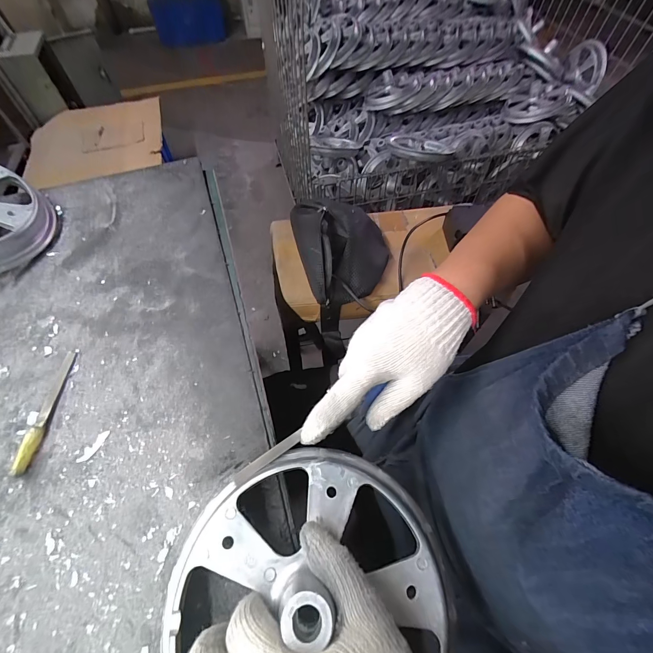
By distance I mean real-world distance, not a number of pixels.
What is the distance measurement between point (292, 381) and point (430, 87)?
1223mm

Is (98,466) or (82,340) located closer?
(98,466)

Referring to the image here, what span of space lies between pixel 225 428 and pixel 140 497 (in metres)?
0.089

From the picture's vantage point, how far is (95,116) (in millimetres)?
1307

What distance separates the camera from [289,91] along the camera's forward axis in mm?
1179

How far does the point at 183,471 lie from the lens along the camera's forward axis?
0.300 meters

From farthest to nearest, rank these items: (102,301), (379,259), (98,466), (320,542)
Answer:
(379,259)
(102,301)
(98,466)
(320,542)

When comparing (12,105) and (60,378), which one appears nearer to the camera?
(60,378)

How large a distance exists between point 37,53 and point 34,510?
1774 millimetres

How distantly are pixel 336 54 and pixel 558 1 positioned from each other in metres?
0.944

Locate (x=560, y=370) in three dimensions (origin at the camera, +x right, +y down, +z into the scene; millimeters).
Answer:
(152, 29, 212)

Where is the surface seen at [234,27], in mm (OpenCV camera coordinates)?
(-607, -1975, 2146)

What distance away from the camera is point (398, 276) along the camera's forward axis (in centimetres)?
56.9

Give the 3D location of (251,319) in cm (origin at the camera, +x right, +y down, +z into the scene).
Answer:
(-28.1, -2.7, 122.5)

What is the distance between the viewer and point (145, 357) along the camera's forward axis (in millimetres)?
360

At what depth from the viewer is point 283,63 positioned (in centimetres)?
113.8

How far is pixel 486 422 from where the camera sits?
28.0 cm

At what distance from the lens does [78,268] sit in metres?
0.424

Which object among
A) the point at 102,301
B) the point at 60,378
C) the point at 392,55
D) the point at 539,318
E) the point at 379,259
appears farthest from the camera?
the point at 392,55

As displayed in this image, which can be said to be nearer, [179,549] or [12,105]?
[179,549]

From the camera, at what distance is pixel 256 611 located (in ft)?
0.669

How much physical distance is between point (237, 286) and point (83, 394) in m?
0.198

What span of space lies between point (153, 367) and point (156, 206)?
10.49 inches
